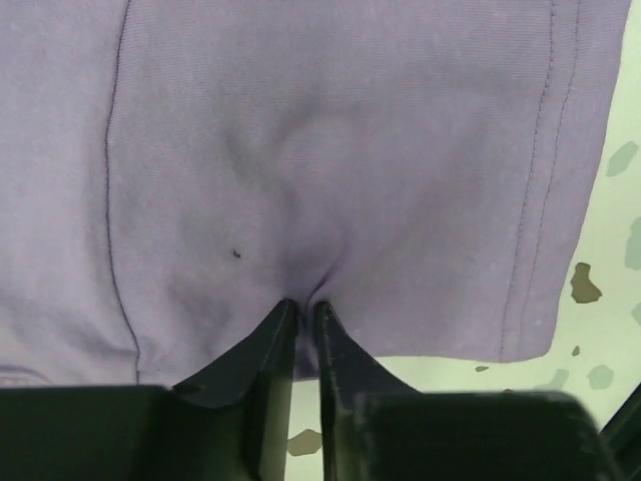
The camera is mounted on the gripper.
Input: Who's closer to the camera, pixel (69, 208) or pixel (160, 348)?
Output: Pixel (69, 208) is closer to the camera.
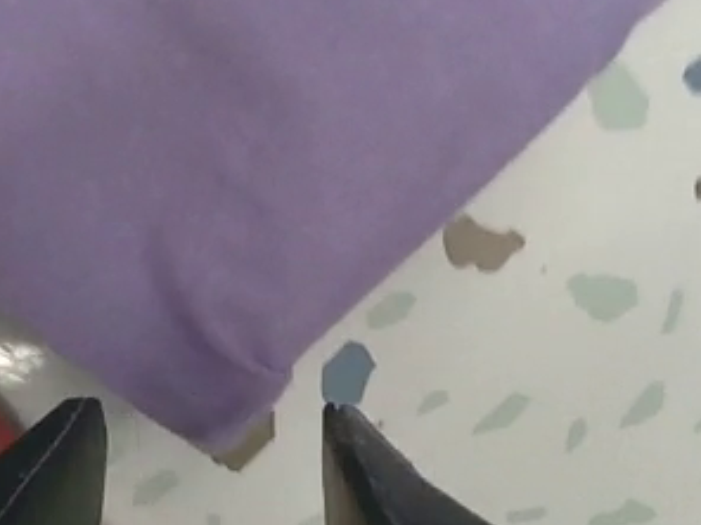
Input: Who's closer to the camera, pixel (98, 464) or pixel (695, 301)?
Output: Pixel (98, 464) is closer to the camera.
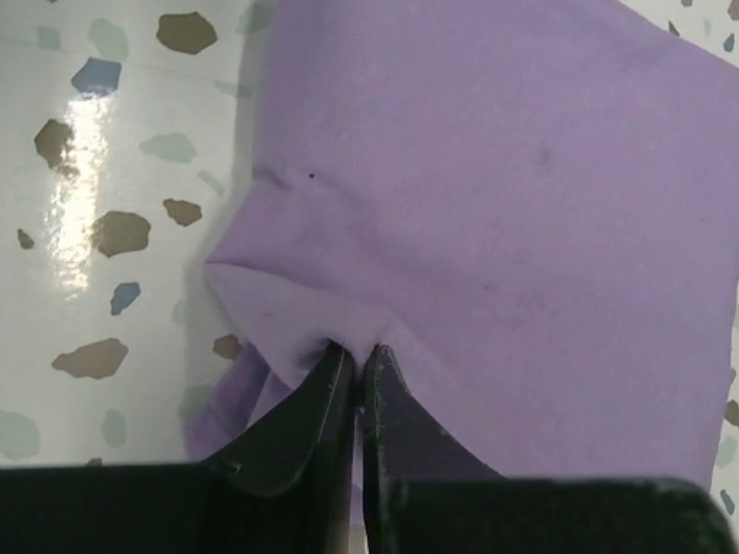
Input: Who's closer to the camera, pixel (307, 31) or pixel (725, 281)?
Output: Pixel (307, 31) is closer to the camera.
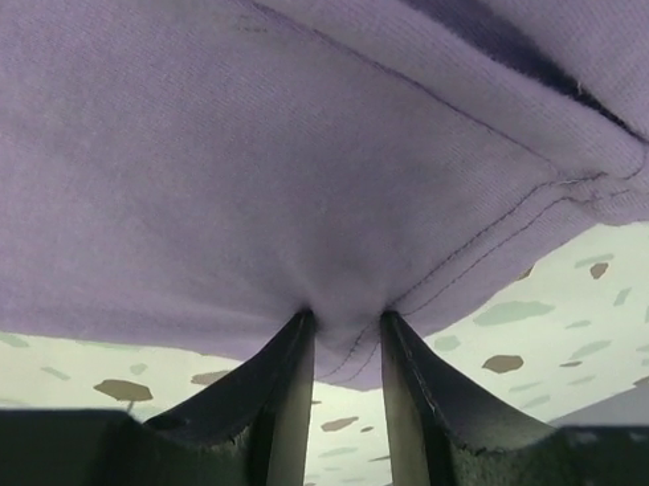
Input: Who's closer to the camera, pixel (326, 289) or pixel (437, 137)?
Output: Pixel (437, 137) is closer to the camera.
